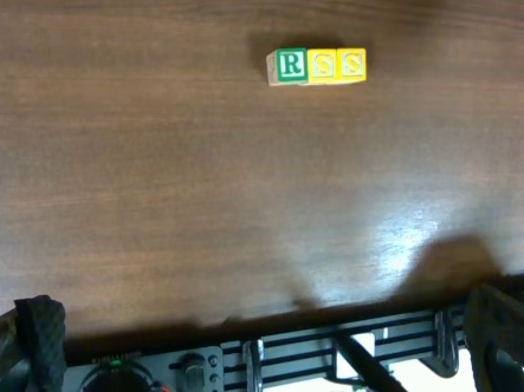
How far is the wooden cube at (288, 59) from the end of the gripper fingers? Measure in millimeters. 298
